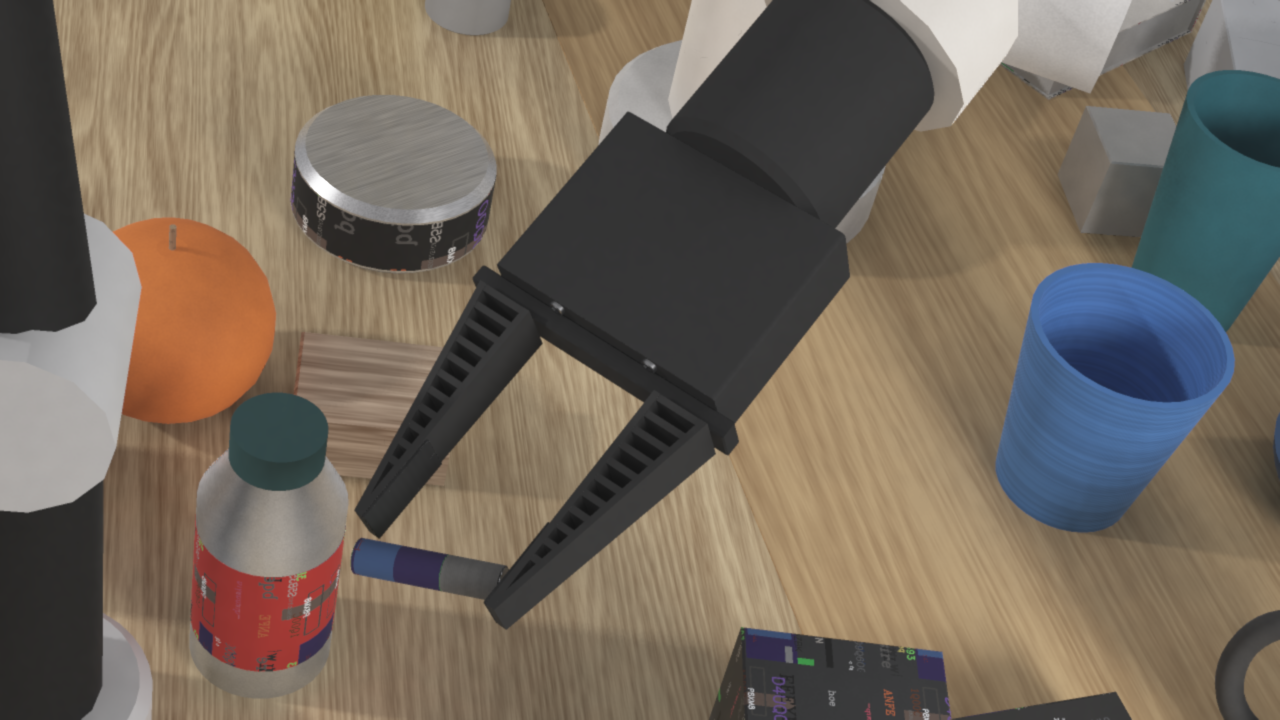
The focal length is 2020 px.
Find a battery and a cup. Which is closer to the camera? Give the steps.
Battery: at (425, 568), depth ≈ 55.9 cm
Cup: at (1088, 428), depth ≈ 75.9 cm
Comparison: 55.9 < 75.9
Closer: battery
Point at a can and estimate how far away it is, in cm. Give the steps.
Position in the image: (392, 183)
Opposite edges: (293, 174), (492, 194)
Span in pixels = sqrt((492 - 293)^2 + (194 - 174)^2) = 200 px
True span ≈ 8.2 cm
Distance from the camera = focal length * true span / span in pixels = 2020 * 8.2 / 200 = 82.8 cm
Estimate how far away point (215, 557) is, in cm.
63.7
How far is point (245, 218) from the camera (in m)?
0.852
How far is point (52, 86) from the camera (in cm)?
46.3
